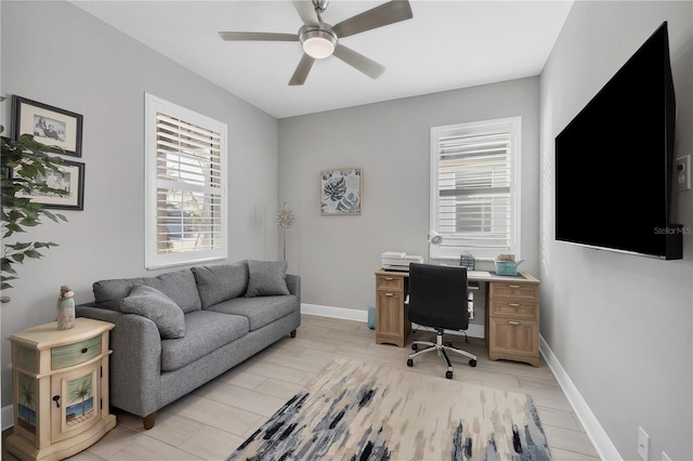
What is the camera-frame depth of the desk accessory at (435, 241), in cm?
349.3
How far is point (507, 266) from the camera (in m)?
3.197
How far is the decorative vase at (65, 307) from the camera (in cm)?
184.1
